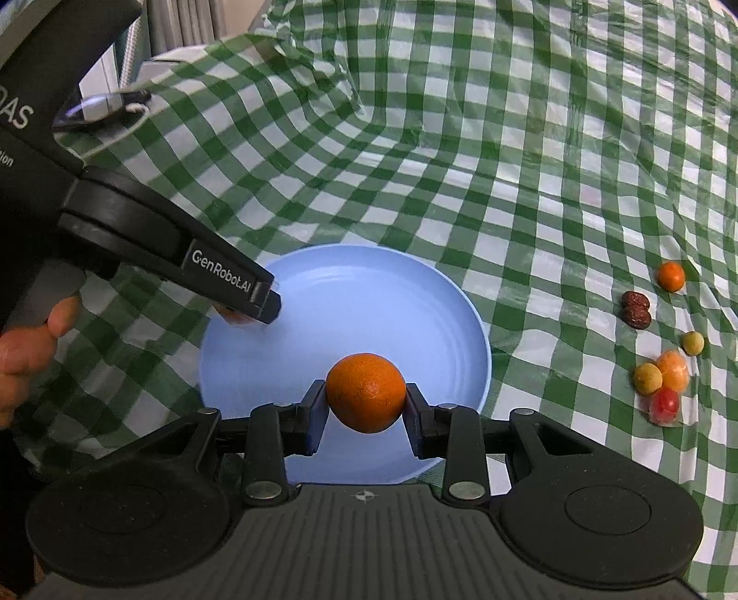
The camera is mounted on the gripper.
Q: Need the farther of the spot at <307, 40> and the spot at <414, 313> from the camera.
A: The spot at <307, 40> is more distant.
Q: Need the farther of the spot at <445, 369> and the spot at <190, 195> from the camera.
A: The spot at <190, 195> is more distant.
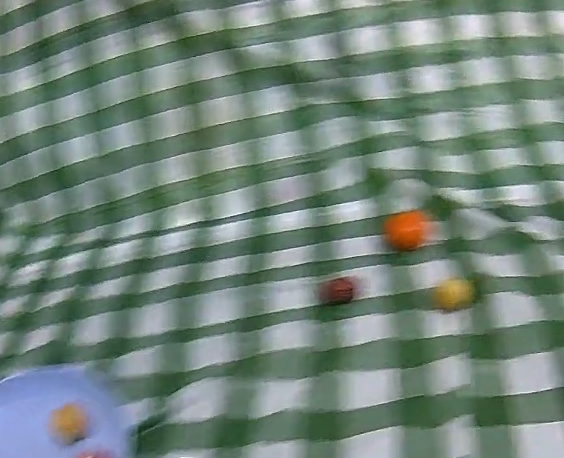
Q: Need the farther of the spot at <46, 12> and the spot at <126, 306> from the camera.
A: The spot at <46, 12> is more distant.
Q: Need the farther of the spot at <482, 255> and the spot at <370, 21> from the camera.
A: The spot at <370, 21> is more distant.
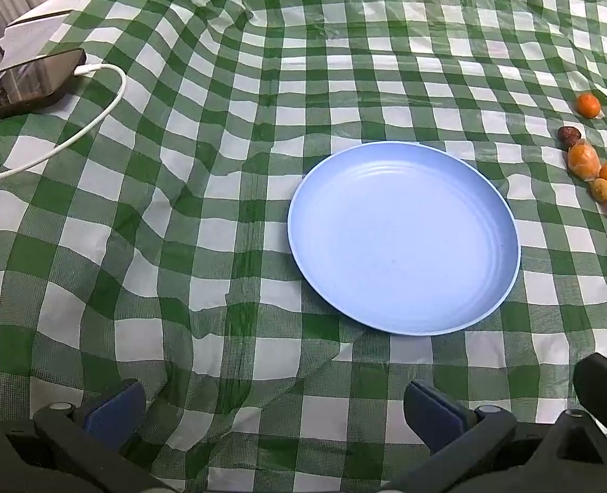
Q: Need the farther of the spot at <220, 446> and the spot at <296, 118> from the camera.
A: The spot at <296, 118> is more distant.
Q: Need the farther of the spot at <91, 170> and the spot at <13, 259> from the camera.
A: The spot at <91, 170> is more distant.
